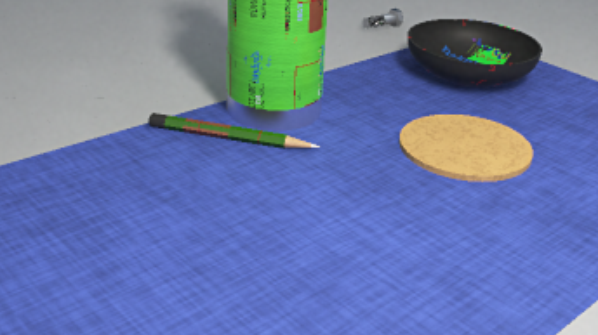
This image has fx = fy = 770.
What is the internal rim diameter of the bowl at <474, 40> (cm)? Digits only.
10
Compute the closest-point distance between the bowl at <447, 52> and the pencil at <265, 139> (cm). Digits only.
14
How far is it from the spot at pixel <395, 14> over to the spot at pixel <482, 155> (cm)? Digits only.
26
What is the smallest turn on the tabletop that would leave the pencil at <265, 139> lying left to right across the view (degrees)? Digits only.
16
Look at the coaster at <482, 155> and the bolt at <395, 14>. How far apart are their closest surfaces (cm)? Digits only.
18
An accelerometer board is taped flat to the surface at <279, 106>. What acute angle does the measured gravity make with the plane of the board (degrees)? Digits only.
1
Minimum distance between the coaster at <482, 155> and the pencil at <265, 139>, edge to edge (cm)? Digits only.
5
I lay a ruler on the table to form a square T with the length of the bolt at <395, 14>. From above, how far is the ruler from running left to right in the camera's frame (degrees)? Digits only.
54
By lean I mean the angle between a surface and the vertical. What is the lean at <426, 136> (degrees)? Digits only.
90
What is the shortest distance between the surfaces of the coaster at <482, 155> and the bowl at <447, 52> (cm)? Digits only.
4
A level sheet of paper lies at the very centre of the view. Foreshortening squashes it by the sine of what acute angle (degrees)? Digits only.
29
